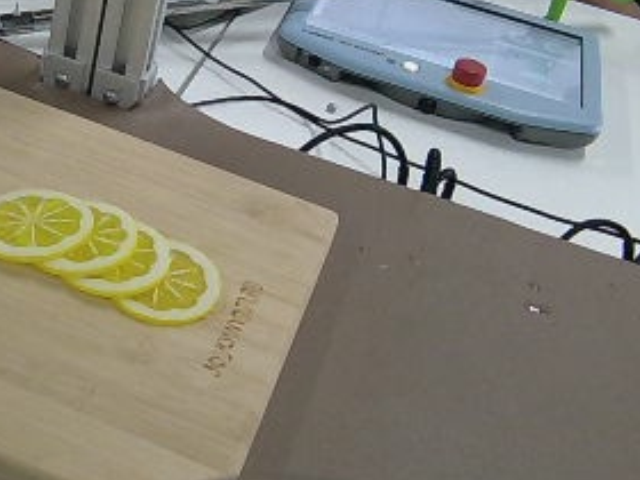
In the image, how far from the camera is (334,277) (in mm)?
573

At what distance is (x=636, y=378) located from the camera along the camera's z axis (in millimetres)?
576

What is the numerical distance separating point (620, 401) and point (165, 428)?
0.24 m

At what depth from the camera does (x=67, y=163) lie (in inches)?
21.94

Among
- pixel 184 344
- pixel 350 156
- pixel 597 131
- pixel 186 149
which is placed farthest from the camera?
pixel 597 131

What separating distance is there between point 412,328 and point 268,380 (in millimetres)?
109

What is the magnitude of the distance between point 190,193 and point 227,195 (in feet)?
0.07

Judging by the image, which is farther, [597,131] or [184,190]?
[597,131]

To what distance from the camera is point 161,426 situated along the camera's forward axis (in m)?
0.44

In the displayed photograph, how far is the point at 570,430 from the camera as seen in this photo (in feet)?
1.74

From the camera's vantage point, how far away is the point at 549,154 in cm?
96.6

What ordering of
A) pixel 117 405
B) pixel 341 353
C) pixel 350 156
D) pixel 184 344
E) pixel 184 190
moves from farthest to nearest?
pixel 350 156 → pixel 184 190 → pixel 341 353 → pixel 184 344 → pixel 117 405

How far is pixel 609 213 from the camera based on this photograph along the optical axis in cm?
91.1

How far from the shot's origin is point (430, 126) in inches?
37.20

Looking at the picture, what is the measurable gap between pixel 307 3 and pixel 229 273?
1.824 feet

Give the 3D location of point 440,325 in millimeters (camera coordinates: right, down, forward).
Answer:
(61, 44, 565)

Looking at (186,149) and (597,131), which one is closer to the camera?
(186,149)

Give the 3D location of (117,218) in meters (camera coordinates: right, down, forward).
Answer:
(-0.099, -0.010, 0.515)

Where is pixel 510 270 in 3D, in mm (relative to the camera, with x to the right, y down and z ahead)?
(106, 17, 621)

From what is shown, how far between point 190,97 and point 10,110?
12.34 inches

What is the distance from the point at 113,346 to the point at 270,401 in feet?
0.25

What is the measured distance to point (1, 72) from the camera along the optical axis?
0.63 metres
